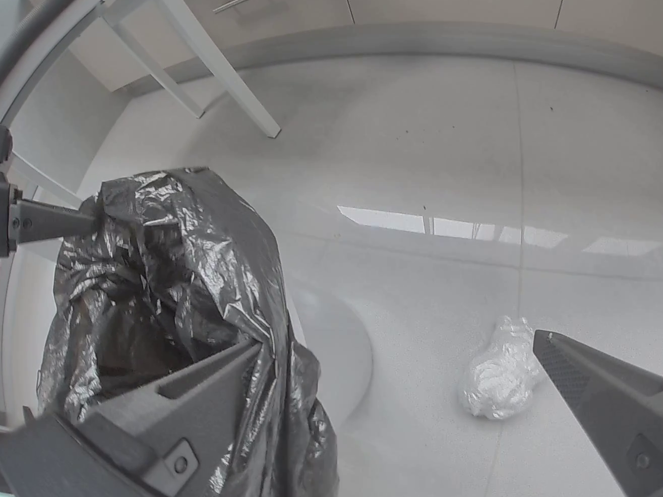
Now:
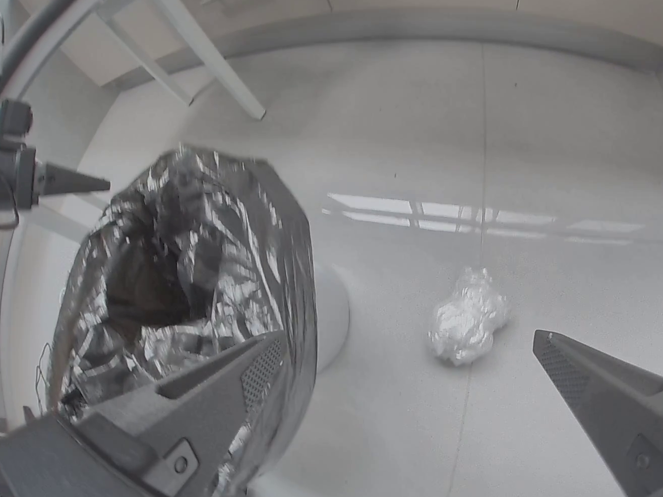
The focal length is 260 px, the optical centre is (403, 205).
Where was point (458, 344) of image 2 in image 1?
[497, 404]
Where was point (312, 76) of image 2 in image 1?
[331, 92]
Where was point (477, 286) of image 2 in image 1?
[519, 340]
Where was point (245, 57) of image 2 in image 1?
[260, 69]
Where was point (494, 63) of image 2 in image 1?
[526, 83]
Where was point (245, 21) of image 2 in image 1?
[261, 31]
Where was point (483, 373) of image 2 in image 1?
[515, 425]
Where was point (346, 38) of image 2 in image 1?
[367, 52]
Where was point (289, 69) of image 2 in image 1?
[307, 84]
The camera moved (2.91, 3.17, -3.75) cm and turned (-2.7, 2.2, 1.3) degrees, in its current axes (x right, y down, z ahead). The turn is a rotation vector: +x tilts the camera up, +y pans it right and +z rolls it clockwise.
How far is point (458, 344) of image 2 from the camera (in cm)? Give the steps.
In image 1: (497, 404)
Lens distortion: too large to triangulate
Depth by eye ≈ 25.8 cm
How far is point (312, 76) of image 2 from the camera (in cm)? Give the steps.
In image 1: (331, 92)
Lens distortion: too large to triangulate
Depth by eye ≈ 55.7 cm
